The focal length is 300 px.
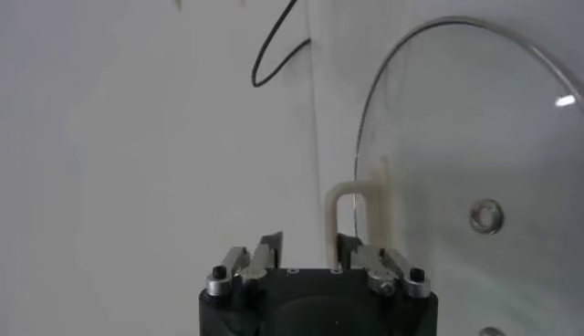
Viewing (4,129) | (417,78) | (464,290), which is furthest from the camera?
(4,129)

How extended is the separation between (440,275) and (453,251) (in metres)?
0.025

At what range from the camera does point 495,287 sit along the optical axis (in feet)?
0.531

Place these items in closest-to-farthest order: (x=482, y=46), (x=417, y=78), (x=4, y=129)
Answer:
(x=482, y=46)
(x=417, y=78)
(x=4, y=129)

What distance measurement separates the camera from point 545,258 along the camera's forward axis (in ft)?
0.440

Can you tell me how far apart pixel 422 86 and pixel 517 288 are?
135mm

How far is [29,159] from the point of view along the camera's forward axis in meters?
0.505

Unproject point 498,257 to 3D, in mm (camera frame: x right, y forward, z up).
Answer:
(110, 159, -45)

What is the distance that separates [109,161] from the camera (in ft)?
1.713

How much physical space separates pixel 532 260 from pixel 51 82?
2.202ft

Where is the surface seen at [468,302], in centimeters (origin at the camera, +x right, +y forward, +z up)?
(10.8, 18.3, -7.9)

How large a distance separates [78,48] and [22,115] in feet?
0.480

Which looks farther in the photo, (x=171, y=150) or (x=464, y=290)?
(x=171, y=150)

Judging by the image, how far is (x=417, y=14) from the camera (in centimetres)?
21.9

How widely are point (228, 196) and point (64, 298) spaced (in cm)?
32.4

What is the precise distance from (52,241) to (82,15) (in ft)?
1.283

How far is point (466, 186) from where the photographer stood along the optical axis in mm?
177

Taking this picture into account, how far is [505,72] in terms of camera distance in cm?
14.8

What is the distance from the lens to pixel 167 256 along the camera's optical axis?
1.746 feet

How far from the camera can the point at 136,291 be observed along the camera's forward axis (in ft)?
1.717

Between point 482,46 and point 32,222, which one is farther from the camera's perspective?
point 32,222

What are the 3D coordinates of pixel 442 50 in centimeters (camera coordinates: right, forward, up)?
(9.5, 18.8, 7.7)

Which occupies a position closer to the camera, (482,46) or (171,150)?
(482,46)
